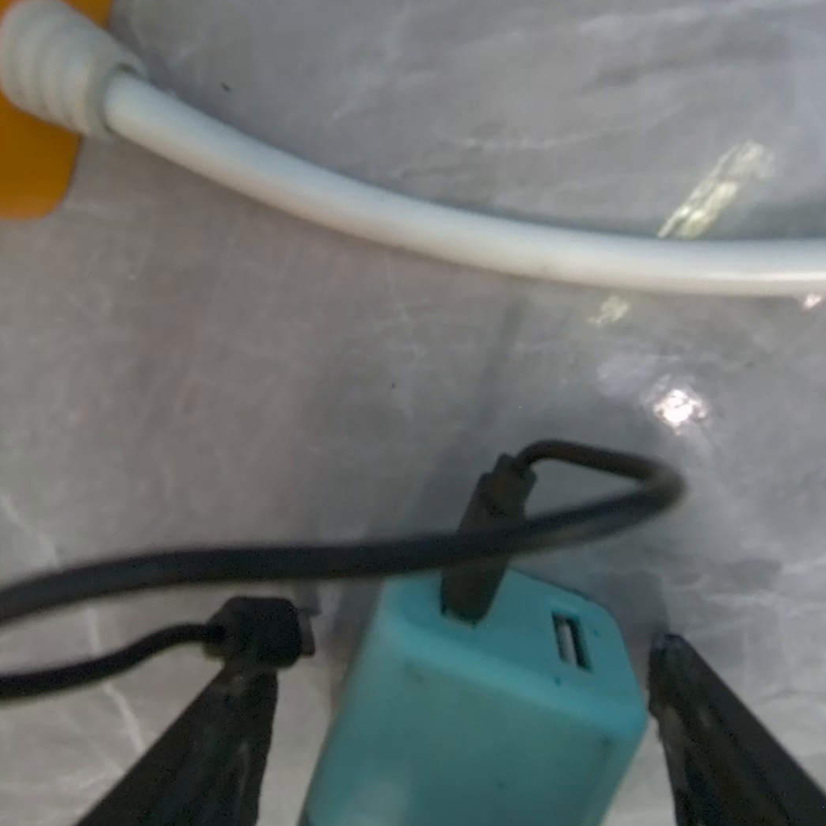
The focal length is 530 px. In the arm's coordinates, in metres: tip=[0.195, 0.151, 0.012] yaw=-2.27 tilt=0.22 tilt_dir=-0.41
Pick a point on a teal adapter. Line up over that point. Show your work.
Teal adapter: pixel (489, 724)
Going straight down, the gripper lands at: (466, 666)
Error right in the picture ≈ 0.005 m
Error up in the picture ≈ 0.012 m (measured parallel to the ground, though from here the point appears below the landing spot)
Picture right, in the arm's axes = (cos(yaw), sin(yaw)) = (cos(-2.27), sin(-2.27)) = (-0.644, -0.765)
Picture up, in the arm's axes = (-sin(yaw), cos(yaw)) = (0.765, -0.644)
Move = error right × picture right + error up × picture up = 0.005 × (-0.644, -0.765) + 0.012 × (0.765, -0.644) = (0.006, -0.012) m
Goal = tip + move = (0.195, 0.151) + (0.006, -0.012) = (0.201, 0.139) m
Distance to move = √(0.006² + (-0.012)²) = 0.013 m
Lined up before the move (within 0.02 m)? 0.013 < 0.02, so yes
